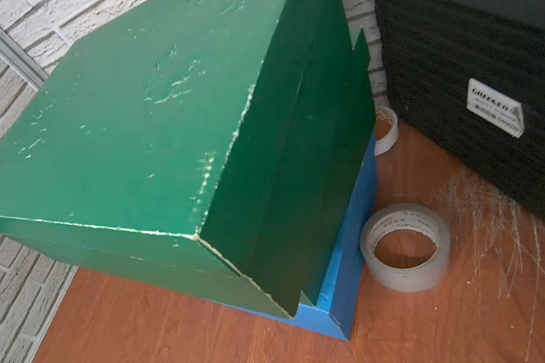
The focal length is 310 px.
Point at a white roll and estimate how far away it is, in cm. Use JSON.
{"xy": [385, 113], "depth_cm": 52.8}
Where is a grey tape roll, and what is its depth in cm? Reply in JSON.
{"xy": [404, 215], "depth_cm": 41.6}
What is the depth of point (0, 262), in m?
0.734
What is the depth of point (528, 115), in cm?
28.5
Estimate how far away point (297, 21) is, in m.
0.194
